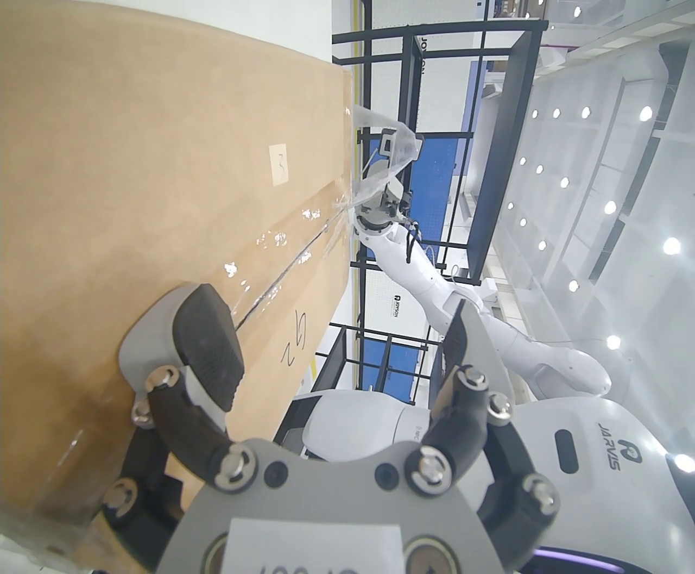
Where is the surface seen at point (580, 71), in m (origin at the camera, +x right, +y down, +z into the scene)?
(4.225, -3.742, 3.885)

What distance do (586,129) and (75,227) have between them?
6428mm

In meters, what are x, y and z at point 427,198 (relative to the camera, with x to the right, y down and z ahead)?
(1.063, -1.043, 2.868)

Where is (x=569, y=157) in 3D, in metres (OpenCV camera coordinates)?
(4.225, -2.389, 4.313)

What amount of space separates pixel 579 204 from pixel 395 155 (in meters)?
5.709

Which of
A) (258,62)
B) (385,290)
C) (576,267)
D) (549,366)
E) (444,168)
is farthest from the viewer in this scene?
(576,267)

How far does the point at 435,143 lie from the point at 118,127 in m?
3.126

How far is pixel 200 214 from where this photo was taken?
10.2cm

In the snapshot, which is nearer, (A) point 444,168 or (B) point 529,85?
(B) point 529,85

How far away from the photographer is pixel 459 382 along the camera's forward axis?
7.9cm

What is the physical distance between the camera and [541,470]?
0.349 m

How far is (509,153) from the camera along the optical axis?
2.534ft

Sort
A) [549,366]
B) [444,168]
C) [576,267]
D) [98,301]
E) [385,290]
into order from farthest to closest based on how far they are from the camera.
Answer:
[576,267]
[385,290]
[444,168]
[549,366]
[98,301]

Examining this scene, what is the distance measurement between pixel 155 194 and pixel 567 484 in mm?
530

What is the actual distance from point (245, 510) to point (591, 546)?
481 millimetres

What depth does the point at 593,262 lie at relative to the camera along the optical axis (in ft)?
12.555

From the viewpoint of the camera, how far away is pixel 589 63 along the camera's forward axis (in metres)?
3.695

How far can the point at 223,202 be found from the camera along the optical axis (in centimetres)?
11.3

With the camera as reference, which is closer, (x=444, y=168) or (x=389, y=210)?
(x=389, y=210)

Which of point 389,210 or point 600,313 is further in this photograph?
point 600,313

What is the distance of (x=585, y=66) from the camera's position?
3776mm

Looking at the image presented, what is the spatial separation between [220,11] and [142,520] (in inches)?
16.81

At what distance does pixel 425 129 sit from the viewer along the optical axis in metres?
2.584
